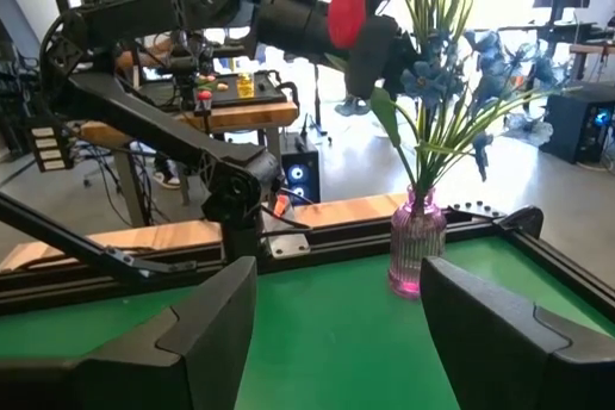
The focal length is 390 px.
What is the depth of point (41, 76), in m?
0.462
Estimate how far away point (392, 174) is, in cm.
293.5
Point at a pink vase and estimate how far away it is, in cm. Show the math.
Position in the image: (414, 243)
Opposite edges: (415, 298), (419, 208)
Apparent span = sqrt((419 - 415)**2 + (298 - 208)**2) = 90 px
Real span ~ 10.6 cm
Depth = focal length * real span / apparent span = 390 * 10.6 / 90 = 45.9 cm
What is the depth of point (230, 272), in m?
0.093
